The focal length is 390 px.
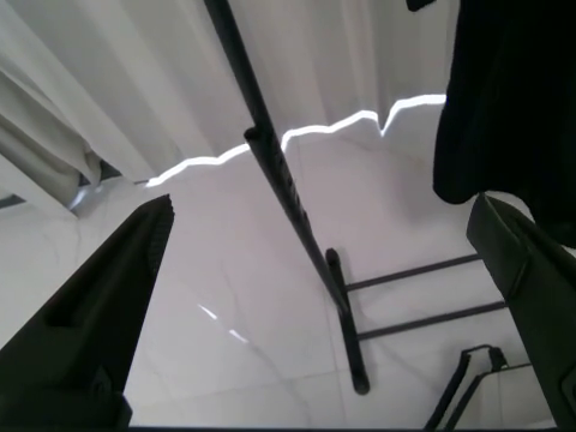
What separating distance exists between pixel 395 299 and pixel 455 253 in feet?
0.708

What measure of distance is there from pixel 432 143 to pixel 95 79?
108.7cm

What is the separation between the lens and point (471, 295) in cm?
101.5

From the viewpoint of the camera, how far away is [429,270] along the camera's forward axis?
1076 millimetres

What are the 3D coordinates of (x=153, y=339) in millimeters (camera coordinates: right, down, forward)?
(-409, 375, 1178)

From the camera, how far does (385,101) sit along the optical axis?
52.32 inches

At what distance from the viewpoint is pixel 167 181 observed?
1.511 m

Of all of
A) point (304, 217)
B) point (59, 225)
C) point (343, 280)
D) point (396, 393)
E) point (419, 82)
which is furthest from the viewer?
point (59, 225)

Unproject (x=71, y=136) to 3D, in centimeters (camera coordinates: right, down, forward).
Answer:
(-77.1, -28.4, 138.2)

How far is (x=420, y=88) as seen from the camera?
1.352m

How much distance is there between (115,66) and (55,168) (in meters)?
0.528

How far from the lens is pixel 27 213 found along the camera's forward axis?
1625mm

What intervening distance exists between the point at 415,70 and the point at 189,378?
1187 mm

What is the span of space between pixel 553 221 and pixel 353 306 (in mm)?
555

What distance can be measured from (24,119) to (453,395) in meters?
1.478

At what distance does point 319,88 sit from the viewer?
1.316 meters

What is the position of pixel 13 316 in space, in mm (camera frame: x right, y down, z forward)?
(-976, 358, 1375)

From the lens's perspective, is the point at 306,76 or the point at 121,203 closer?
the point at 306,76

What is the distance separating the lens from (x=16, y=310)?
1385mm

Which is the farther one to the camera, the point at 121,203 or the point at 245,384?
the point at 121,203

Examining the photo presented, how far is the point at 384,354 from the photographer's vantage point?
99.4 centimetres

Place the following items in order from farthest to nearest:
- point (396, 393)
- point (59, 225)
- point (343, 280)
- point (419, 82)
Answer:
point (59, 225)
point (419, 82)
point (343, 280)
point (396, 393)
